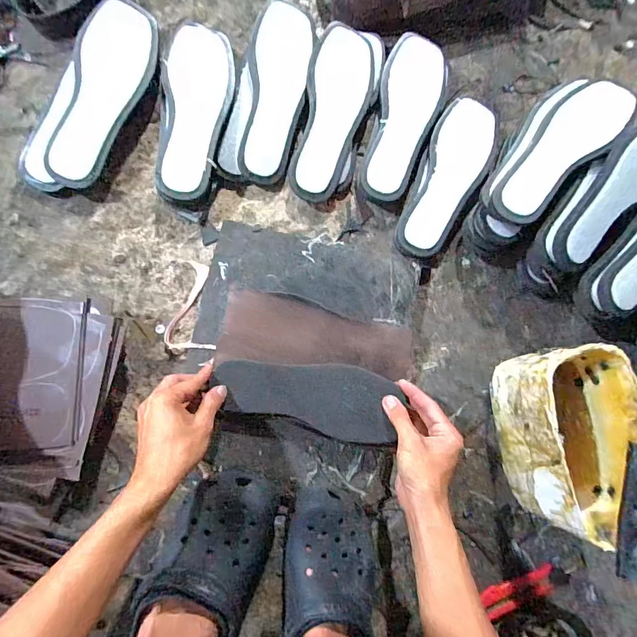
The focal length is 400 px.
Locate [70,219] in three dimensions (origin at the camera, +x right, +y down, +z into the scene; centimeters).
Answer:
(-31.6, -12.6, 50.3)

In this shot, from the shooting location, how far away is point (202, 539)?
425mm

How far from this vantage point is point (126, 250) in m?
0.509

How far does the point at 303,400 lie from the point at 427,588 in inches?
9.23

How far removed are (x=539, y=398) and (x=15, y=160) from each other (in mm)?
694

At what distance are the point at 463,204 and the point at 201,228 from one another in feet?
1.165

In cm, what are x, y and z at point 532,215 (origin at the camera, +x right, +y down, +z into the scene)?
(25.5, -12.2, 47.0)

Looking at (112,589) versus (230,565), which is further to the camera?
(230,565)

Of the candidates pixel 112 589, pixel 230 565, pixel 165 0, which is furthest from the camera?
pixel 165 0

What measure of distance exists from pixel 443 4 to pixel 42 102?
0.588 meters

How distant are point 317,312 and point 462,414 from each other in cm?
24.0

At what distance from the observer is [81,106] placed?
0.480 meters

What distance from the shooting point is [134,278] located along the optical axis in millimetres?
507

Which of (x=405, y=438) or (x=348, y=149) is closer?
(x=405, y=438)

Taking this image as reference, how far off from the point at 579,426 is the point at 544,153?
35.0 cm

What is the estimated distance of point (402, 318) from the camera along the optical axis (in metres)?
0.525

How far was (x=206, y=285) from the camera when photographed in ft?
1.672

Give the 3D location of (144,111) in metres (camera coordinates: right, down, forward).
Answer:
(-0.226, -0.269, 0.513)

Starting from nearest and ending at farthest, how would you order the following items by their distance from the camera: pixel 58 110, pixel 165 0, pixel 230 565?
pixel 230 565, pixel 58 110, pixel 165 0

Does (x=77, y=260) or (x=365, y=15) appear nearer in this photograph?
(x=77, y=260)

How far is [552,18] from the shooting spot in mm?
643

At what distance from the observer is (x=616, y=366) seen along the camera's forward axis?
451mm

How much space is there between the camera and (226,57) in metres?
0.523
